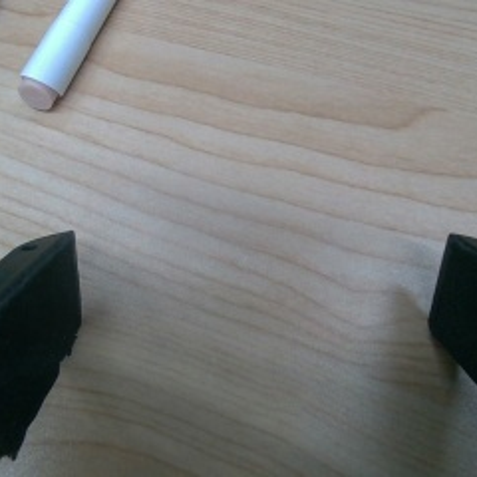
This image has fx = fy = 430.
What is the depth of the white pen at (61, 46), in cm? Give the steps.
Real size ≈ 1.3 cm
Opposite edges: (44, 35), (82, 60)
Size in the image = √((82 - 44)² + (60 - 35)²) = 45 px
Distance = focal length × real size / size in the image = 430 × 1.3 / 45 = 12.4 cm
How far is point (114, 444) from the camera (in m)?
0.099
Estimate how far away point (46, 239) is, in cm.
8.6
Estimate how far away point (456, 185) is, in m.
0.123
